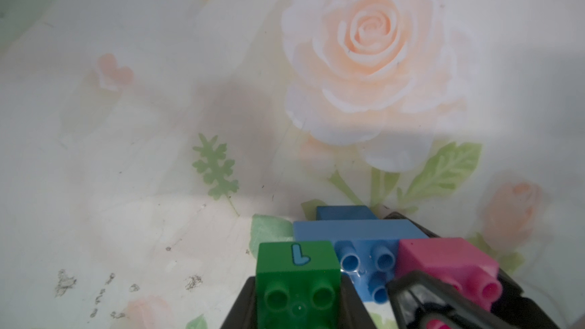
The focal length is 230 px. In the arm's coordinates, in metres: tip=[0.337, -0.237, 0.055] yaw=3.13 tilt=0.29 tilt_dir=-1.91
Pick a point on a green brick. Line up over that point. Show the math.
Green brick: at (299, 302)
Where the gripper would land: (300, 290)
Offset right in the picture ≈ -0.001 m
Offset up in the picture ≈ 0.005 m (measured parallel to the ground, though from here the point appears below the landing spot)
Picture right, in the arm's axes = (cos(yaw), sin(yaw)) = (cos(3.13), sin(3.13)) = (-1.000, 0.012)
Picture up, in the arm's axes = (-sin(yaw), cos(yaw)) = (-0.012, -1.000)
Move = offset right × picture right + offset up × picture up = -0.001 × (-1.000, 0.012) + 0.005 × (-0.012, -1.000) = (0.001, -0.005) m
New position = tip + move = (0.337, -0.237) + (0.001, -0.005) = (0.338, -0.242) m
Length of the move = √(0.001² + (-0.005)²) = 0.005 m
Lined up already (within 0.02 m)? 0.005 < 0.02, so yes
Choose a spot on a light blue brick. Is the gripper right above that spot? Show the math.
Light blue brick: at (361, 233)
Where the gripper would land: (300, 290)
Offset right in the picture ≈ 0.033 m
Offset up in the picture ≈ 0.012 m
Picture right, in the arm's axes = (cos(yaw), sin(yaw)) = (cos(3.13), sin(3.13)) = (-1.000, 0.012)
Picture up, in the arm's axes = (-sin(yaw), cos(yaw)) = (-0.012, -1.000)
Move = offset right × picture right + offset up × picture up = 0.033 × (-1.000, 0.012) + 0.012 × (-0.012, -1.000) = (-0.033, -0.012) m
New position = tip + move = (0.337, -0.237) + (-0.033, -0.012) = (0.304, -0.249) m
Length of the move = √((-0.033)² + (-0.012)²) = 0.035 m
Lined up (within 0.02 m)? 0.035 ≥ 0.02, so no
